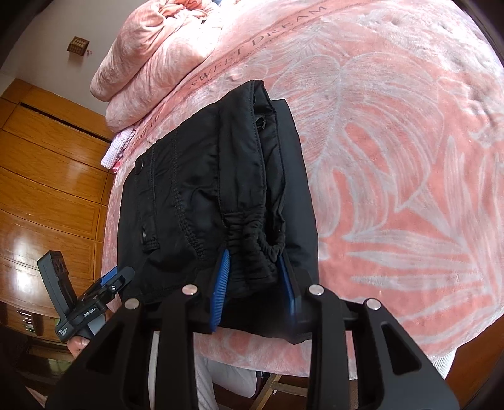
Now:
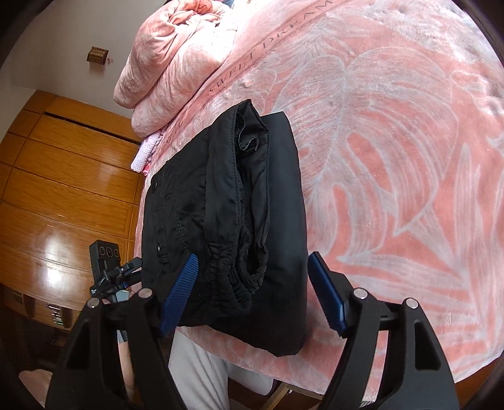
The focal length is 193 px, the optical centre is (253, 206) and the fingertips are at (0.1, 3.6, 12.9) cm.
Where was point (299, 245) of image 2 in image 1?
[310, 222]
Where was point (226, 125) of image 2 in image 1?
[244, 95]
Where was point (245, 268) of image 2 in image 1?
[265, 239]
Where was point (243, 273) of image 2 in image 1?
[263, 243]
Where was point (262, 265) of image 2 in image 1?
[282, 234]
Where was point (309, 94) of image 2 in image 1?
[303, 88]
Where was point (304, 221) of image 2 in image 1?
[310, 200]
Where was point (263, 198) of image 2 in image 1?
[279, 170]
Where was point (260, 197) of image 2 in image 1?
[275, 170]
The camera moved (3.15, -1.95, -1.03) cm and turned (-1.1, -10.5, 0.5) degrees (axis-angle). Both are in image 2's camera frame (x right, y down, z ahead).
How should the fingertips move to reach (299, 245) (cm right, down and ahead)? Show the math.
Match in image 1: (310, 222)
Lens distortion: small
With the camera's turn undone = (310, 222) rotated by (1.1, 10.5, -0.5) degrees = (351, 219)
Parallax in x = 351 - 299 = 52 px
Pixels from centre = 351 - 253 = 98 px
Depth = (focal length * move right - pixels from centre * move ahead) / parallax = (193 * 3.15 - 98 * (-1.03)) / 52 = (607.95 - (-100.94)) / 52 = 708.89 / 52 = 13.6 cm
Right of the camera ≈ 3.4 cm
Down from the camera ≈ 2.9 cm
From the fingertips = (right, down, depth) - fingertips = (3.4, 2.9, 13.6) - (0.1, 3.6, 12.9) = (3.3, -0.7, 0.7) cm
Between the fingers? maybe
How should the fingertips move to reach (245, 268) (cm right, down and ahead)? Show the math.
Match in image 1: (265, 239)
Lens distortion: small
With the camera's turn undone = (265, 239) rotated by (1.1, 10.5, -0.5) degrees = (302, 236)
Parallax in x = 302 - 245 = 57 px
Pixels from centre = 302 - 253 = 49 px
Depth = (focal length * move right - pixels from centre * move ahead) / parallax = (193 * 3.15 - 49 * (-1.03)) / 57 = (607.95 - (-50.47)) / 57 = 658.42 / 57 = 11.6 cm
Right of the camera ≈ -0.4 cm
Down from the camera ≈ 3.9 cm
From the fingertips = (right, down, depth) - fingertips = (-0.4, 3.9, 11.6) - (0.1, 3.6, 12.9) = (-0.5, 0.3, -1.3) cm
Between the fingers? yes
